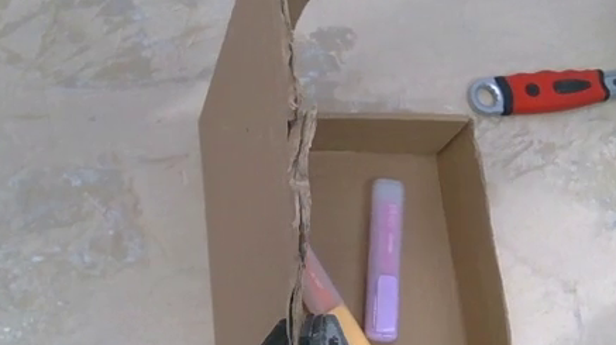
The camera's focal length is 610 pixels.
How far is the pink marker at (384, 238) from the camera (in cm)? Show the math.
Physical size ≈ 11.7 cm
Endpoints: (381, 341), (387, 179)
Size in pixels = √((387 − 381)² + (341 − 179)²) = 162 px
Depth = focal length × physical size / size in pixels = 610 × 11.7 / 162 = 44.1 cm
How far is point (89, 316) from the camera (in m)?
0.382
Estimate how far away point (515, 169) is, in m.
0.502
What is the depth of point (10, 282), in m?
0.374
